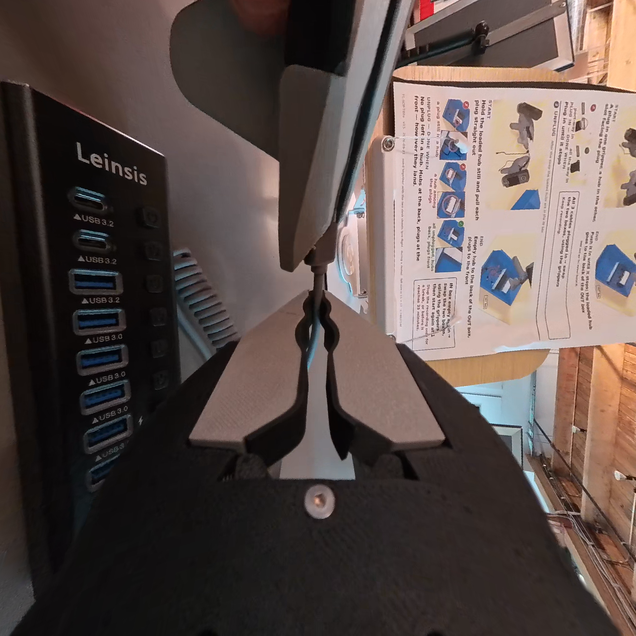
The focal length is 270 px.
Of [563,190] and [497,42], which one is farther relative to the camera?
[497,42]

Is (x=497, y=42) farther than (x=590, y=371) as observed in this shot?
No

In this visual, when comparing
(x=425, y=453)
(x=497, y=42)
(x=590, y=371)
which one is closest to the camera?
(x=425, y=453)

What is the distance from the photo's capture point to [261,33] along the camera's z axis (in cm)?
7.0

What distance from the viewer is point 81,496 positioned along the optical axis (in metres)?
0.090

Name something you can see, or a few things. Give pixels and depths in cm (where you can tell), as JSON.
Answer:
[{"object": "plug", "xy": [318, 258], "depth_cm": 11.1}, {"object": "black hub", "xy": [51, 309], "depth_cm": 8.3}, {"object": "thin grey cable", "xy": [314, 341]}]

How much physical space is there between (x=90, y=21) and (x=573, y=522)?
6989 mm

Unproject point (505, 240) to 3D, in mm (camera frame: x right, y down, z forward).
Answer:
(211, -87, 301)

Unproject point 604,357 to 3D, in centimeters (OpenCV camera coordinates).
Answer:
(433.7, 59.9, 403.7)

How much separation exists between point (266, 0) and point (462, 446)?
0.115m

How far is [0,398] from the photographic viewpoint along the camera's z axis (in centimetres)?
8.7

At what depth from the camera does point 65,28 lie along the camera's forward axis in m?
0.104

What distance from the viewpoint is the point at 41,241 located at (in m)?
0.081

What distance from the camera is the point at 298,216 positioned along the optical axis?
0.088 m

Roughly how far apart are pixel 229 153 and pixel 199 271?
9.7 cm

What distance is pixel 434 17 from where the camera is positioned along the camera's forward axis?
0.638m

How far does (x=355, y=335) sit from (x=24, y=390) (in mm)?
110

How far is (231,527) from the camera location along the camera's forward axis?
46mm
